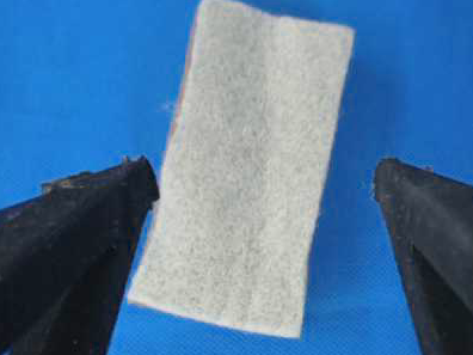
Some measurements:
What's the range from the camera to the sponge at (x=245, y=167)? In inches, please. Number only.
10.1
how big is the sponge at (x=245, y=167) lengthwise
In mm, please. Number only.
106
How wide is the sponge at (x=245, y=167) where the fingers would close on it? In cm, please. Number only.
5.2
